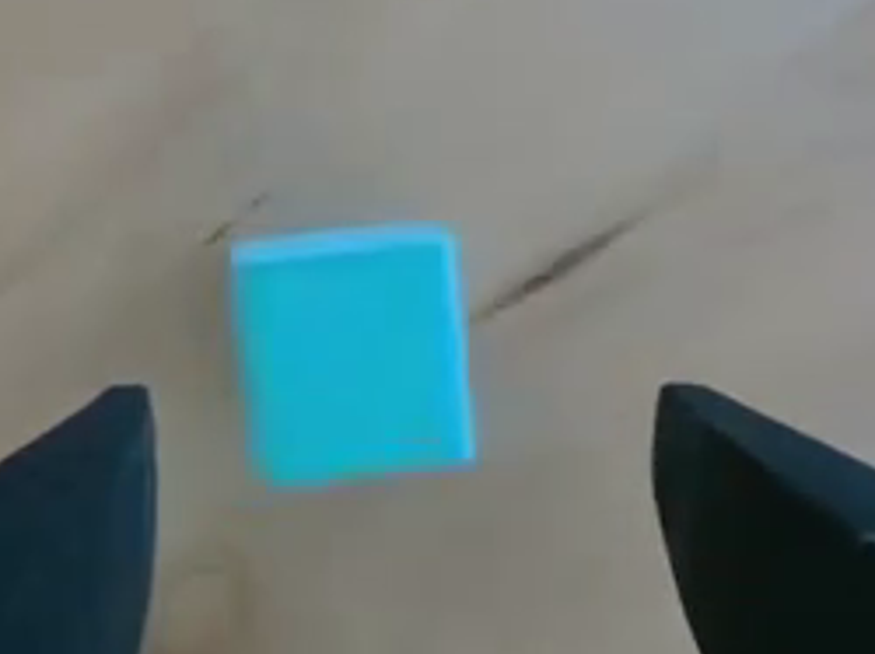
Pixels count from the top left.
Confirm or deny: the teal block at <348, 292> is wider than 7 centimetres.
(A) Yes
(B) No
Answer: B
